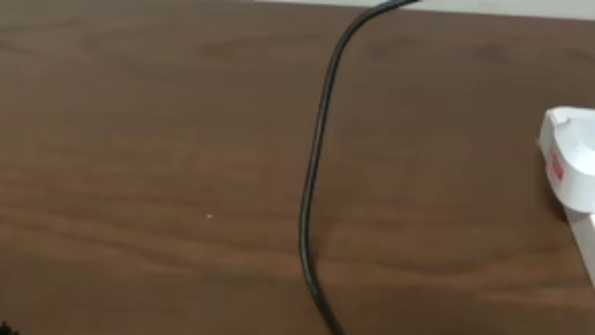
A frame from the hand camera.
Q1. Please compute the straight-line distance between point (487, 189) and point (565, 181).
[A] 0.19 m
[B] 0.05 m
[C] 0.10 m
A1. B

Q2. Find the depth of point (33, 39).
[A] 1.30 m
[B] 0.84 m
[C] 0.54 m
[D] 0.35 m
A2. C

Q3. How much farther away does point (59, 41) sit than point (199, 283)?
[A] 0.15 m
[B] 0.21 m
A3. B

